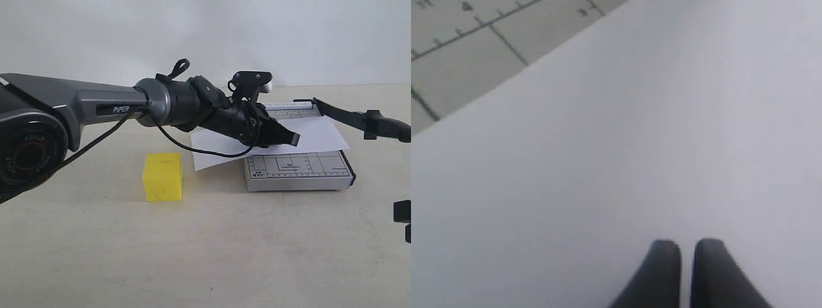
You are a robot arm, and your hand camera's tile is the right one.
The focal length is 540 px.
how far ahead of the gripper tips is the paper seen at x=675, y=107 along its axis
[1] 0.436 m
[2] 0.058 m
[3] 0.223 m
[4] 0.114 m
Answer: 2
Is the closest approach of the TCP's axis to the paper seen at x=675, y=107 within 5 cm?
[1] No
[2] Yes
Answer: 2
